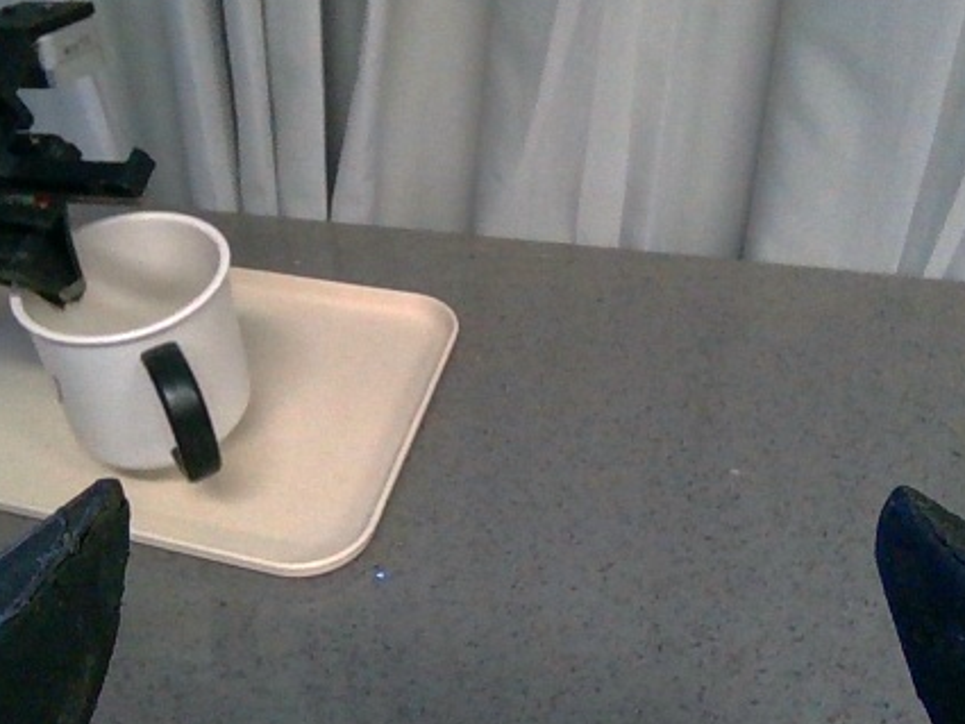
(1) Quick check: if the gripper pushes 50 cm straight ahead, do the fingertips stop short of the mug?
A. Yes
B. No
Solution: B.
(2) Which way across the photo must the mug be dragged so that it reaches the plate located at 316,434? Select right or left.
A. right
B. left
Solution: A.
(3) Horizontally, does moving the gripper right lead away from the handle?
A. Yes
B. No
Solution: A.
(4) Does a forward move of 22 cm leave the gripper's fingertips short of the plate located at 316,434?
A. No
B. Yes
Solution: B.
